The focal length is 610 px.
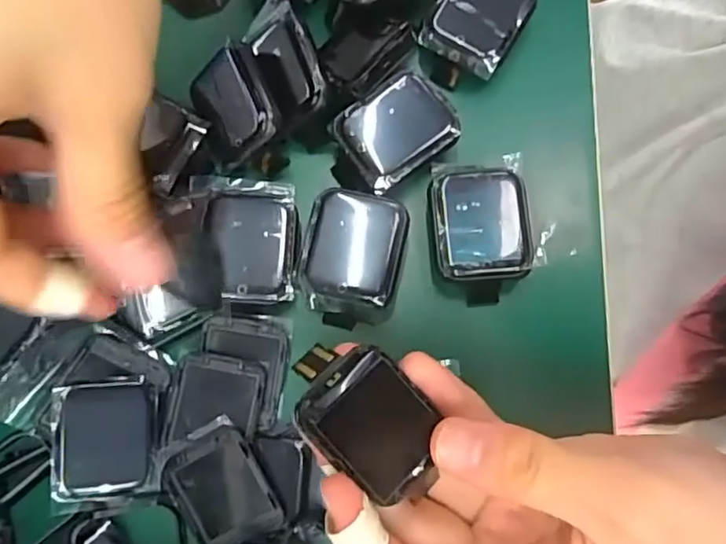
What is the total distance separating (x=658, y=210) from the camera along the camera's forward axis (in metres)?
0.39

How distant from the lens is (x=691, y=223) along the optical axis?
375 millimetres

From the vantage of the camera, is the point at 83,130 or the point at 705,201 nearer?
the point at 83,130

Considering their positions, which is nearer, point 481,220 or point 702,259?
point 481,220

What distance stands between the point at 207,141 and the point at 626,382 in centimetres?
28.8

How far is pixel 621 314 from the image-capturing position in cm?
39.7

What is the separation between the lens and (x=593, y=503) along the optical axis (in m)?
0.16

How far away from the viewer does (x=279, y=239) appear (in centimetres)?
22.8

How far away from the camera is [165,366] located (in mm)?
228

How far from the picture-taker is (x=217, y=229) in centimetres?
22.4

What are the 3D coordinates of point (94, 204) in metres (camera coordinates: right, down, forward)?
(-0.068, -0.017, 0.155)

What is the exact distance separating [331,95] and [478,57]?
59mm

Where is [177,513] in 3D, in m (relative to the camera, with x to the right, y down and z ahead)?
(-0.066, 0.086, 0.218)

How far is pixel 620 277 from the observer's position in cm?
40.1

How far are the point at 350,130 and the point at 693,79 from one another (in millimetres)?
268

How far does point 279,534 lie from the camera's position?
0.21m

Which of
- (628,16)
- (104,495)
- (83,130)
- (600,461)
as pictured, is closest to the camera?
(83,130)

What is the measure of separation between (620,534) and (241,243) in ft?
0.49

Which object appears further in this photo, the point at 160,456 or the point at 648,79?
the point at 648,79

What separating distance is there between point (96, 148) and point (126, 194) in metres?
0.01

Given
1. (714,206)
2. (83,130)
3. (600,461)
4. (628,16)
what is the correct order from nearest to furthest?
(83,130) → (600,461) → (714,206) → (628,16)

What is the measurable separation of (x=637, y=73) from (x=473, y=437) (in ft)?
1.03

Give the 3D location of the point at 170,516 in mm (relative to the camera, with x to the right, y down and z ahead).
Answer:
(-69, 87, 219)
